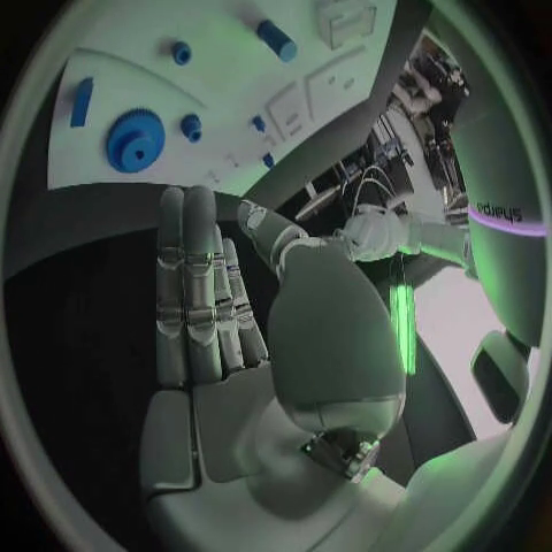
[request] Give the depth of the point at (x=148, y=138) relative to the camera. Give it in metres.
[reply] 0.098
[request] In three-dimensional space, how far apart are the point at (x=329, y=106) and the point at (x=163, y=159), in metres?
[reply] 0.301
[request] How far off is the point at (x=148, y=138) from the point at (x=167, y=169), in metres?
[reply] 0.079
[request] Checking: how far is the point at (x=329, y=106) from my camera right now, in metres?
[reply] 0.224
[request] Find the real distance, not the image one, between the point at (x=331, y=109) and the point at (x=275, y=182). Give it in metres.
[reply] 0.255
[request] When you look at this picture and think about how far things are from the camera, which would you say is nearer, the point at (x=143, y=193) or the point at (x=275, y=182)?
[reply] point at (x=143, y=193)
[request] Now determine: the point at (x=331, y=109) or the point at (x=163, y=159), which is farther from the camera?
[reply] point at (x=331, y=109)
